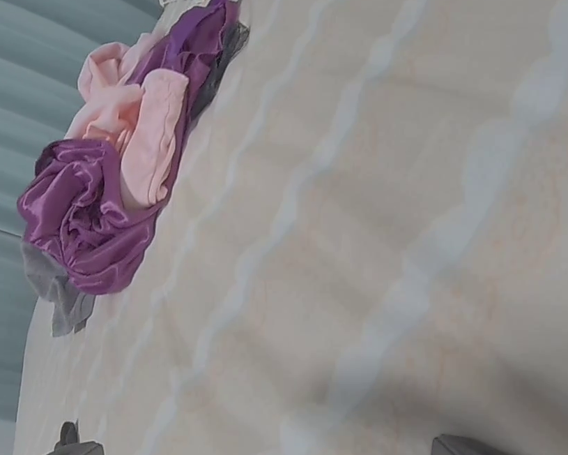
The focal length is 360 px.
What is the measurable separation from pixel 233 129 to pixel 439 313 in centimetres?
19.1

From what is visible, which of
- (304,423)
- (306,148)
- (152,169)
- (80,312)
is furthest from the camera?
(80,312)

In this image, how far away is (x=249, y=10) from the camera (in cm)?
31.8

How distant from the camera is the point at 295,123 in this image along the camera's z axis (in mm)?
185

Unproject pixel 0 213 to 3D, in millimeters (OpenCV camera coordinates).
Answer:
(-1338, -101, 1426)

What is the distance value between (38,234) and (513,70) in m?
0.401

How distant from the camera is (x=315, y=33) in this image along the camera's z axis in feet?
0.670

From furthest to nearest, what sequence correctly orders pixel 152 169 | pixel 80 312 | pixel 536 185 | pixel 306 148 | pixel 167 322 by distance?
pixel 80 312, pixel 152 169, pixel 167 322, pixel 306 148, pixel 536 185

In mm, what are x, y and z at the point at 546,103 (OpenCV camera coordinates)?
(73, -36, 88)

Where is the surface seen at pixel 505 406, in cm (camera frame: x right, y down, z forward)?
(5.3, 4.1, 7.2)

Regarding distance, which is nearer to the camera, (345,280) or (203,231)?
(345,280)

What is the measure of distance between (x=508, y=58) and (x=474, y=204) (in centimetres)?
5.0

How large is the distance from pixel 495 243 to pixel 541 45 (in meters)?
0.064

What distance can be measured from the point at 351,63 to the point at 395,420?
152mm

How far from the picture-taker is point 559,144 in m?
0.082

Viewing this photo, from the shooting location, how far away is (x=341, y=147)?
0.151 meters

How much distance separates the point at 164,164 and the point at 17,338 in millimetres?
2175

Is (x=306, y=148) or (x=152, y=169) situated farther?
(x=152, y=169)

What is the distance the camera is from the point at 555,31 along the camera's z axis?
8.9 centimetres

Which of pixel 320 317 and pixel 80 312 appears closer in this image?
pixel 320 317

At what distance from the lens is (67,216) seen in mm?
313

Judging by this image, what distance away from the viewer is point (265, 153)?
0.199 meters

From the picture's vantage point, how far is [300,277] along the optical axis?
142mm
